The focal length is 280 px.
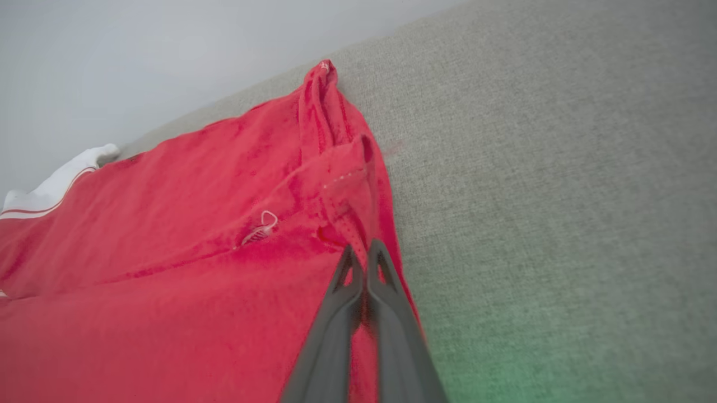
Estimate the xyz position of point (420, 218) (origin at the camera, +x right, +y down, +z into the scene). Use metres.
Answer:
(0.031, 0.008, 0.134)

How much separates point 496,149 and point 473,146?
0.011 meters

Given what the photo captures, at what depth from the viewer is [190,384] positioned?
0.409 ft

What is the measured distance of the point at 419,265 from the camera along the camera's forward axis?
123 millimetres

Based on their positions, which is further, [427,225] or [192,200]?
[192,200]

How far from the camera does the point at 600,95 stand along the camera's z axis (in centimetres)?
14.0

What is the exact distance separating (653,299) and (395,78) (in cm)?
18.0

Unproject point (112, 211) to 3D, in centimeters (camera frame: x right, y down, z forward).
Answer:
(-20.0, 0.9, 22.1)

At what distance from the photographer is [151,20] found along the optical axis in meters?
0.350

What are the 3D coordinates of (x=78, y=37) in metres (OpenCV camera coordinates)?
(-0.380, -0.223, 0.354)

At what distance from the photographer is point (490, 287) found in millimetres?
110

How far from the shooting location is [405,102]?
0.181 meters

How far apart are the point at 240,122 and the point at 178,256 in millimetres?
109

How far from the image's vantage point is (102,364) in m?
0.146

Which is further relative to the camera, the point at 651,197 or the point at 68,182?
the point at 68,182

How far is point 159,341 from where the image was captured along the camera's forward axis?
0.462ft

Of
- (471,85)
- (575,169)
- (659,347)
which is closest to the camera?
(659,347)

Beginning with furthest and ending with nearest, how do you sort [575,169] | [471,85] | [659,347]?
[471,85] > [575,169] > [659,347]

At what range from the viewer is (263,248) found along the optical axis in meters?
0.149

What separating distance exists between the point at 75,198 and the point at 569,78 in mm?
409

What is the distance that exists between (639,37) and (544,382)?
20.2 cm

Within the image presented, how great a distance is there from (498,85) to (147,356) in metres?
0.248

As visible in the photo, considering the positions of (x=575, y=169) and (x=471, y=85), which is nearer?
(x=575, y=169)
